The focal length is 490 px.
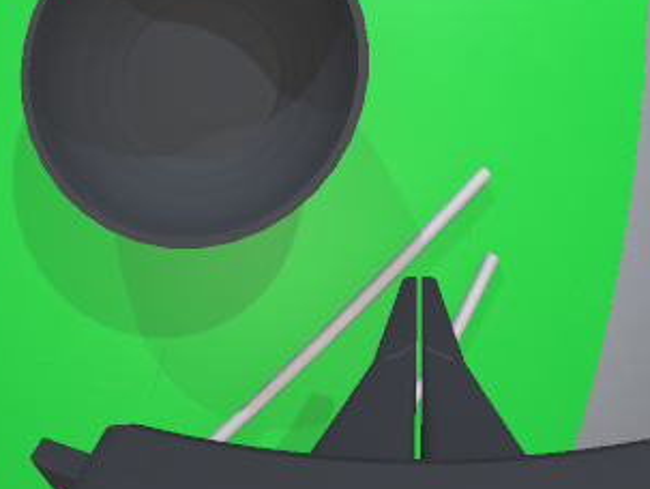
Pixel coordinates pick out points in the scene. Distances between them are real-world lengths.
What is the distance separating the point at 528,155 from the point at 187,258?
0.429ft

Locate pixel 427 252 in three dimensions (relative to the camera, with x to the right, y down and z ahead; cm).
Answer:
(3.7, 0.3, 17.4)

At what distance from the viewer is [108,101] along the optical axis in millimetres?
146

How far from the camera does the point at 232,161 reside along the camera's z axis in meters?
0.155

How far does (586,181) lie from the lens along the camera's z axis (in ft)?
0.583

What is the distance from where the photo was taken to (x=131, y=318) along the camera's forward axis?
6.56 inches

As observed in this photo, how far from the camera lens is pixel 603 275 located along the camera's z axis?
186 millimetres

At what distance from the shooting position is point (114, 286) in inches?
6.46

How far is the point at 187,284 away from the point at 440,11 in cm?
13.3

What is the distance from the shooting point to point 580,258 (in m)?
0.183

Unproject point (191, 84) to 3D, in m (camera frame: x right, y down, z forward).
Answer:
(-0.045, -0.050, 0.152)

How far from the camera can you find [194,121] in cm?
15.4
